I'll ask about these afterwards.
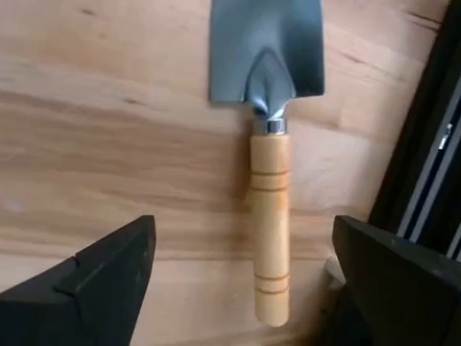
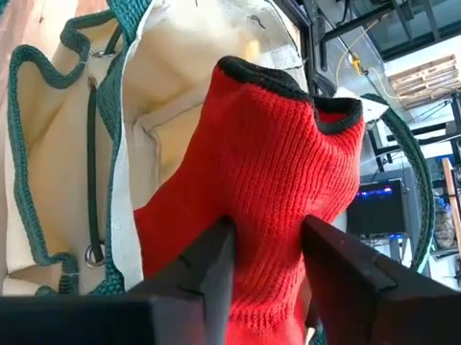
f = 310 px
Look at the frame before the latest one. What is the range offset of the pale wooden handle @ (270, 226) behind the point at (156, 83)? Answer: approximately 21 mm
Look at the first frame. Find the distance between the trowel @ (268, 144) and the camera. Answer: approximately 131 mm
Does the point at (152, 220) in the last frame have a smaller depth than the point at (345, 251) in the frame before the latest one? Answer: no
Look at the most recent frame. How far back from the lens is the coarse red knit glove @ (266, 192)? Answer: approximately 92 mm
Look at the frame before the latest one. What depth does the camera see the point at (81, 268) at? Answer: approximately 66 mm
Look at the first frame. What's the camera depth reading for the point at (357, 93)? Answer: approximately 161 mm
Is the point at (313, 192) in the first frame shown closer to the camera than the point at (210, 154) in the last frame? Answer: no
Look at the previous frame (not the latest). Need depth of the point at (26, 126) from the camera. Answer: approximately 104 mm
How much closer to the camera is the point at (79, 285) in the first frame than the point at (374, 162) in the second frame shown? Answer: 3387 mm
